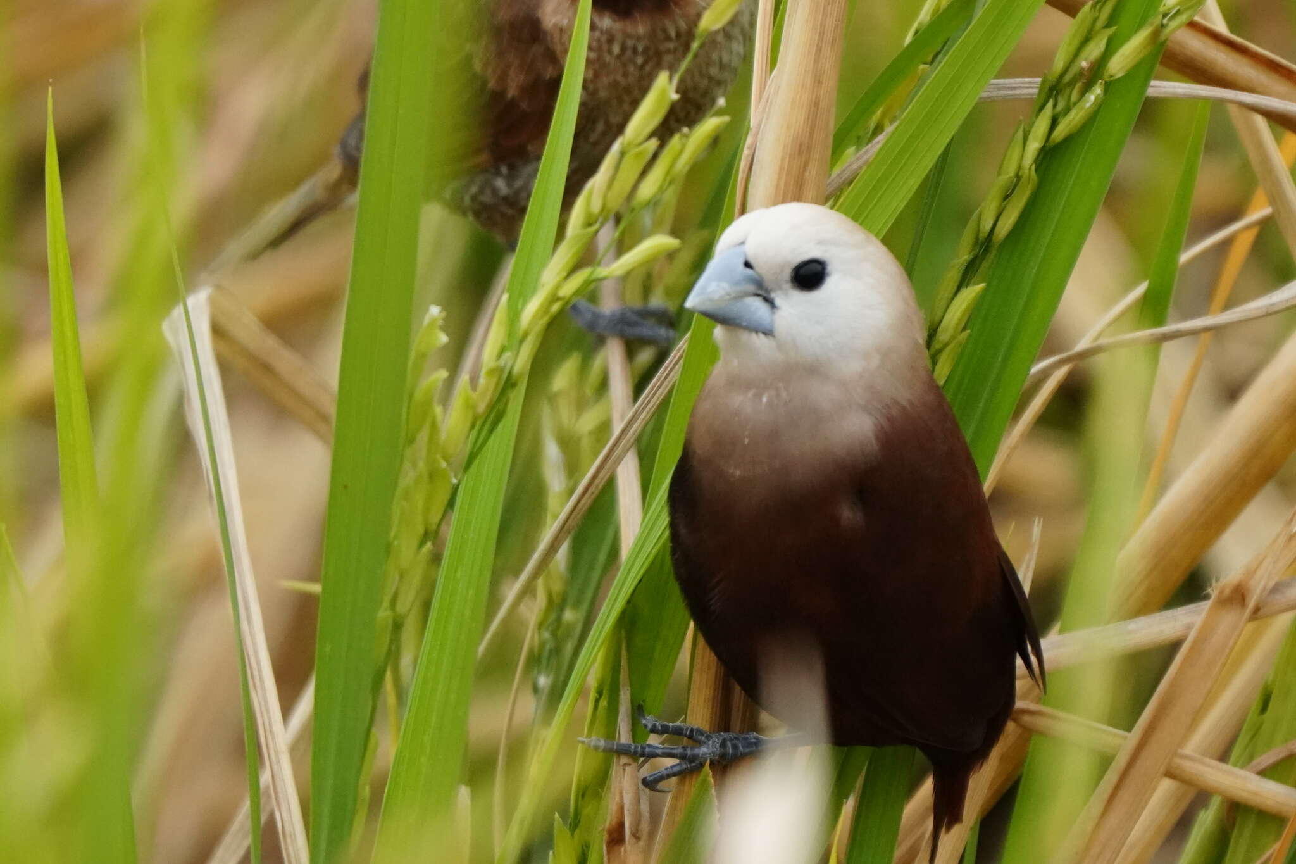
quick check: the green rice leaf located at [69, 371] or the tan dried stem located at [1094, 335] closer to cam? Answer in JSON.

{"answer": "green rice leaf"}

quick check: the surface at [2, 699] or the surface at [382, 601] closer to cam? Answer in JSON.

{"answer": "surface at [2, 699]"}

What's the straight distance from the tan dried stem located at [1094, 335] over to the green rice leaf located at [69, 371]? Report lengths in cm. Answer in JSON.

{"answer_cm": 13.5}

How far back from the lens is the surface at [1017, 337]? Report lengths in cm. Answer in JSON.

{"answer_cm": 22.9}

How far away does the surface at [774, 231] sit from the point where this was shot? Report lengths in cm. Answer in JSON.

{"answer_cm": 20.5}

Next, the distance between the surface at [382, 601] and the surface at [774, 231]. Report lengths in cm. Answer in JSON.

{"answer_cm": 5.6}

